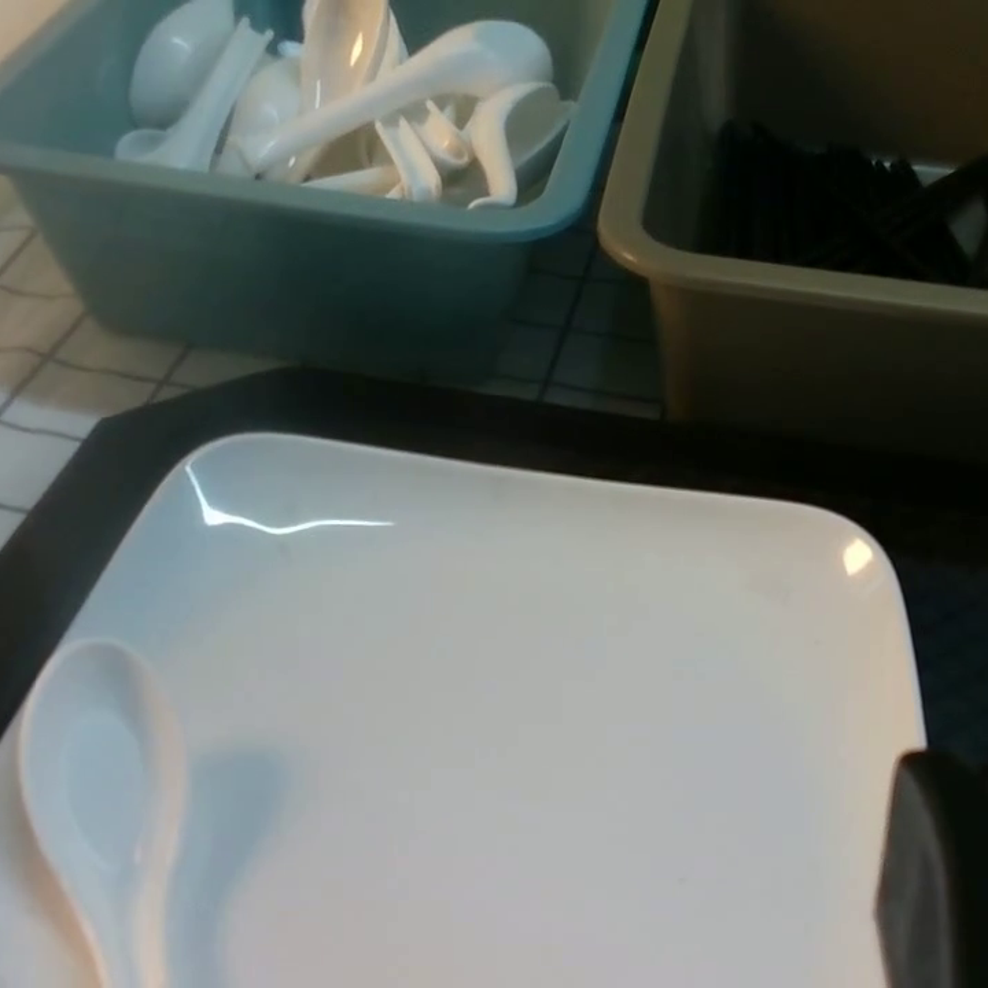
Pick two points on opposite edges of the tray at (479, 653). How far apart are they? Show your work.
True size ≈ 21.4 cm
Edges: (175, 708), (920, 715)
Apparent size = √((920 - 175)² + (715 - 708)²) = 745 px
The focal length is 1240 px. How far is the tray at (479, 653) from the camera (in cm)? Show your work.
Distance = focal length × true size / apparent size = 1240 × 21.4 / 745 = 35.6 cm
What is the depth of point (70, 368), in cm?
48.7
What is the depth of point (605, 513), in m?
0.411
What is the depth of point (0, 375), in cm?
48.0
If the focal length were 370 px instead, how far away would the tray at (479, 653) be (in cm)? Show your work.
Distance = focal length × true size / apparent size = 370 × 21.4 / 745 = 10.6 cm
